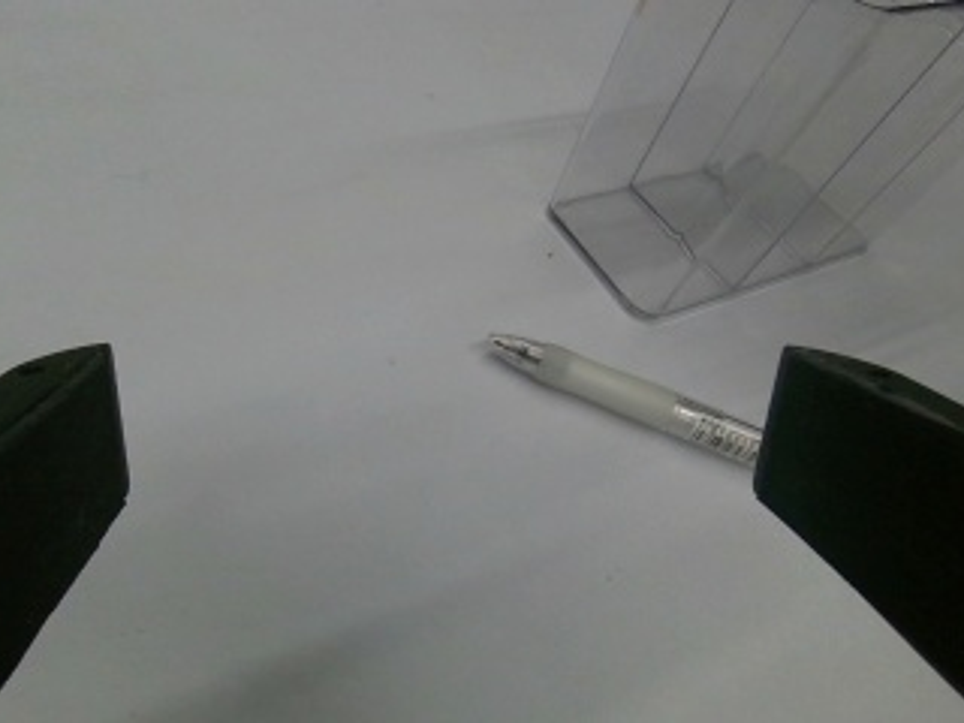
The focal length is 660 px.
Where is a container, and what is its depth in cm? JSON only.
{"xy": [736, 167], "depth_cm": 17.0}
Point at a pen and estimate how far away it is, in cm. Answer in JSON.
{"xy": [625, 402], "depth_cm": 18.7}
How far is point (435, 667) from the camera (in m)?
0.141
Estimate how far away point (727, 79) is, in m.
0.163
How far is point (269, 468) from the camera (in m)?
0.162
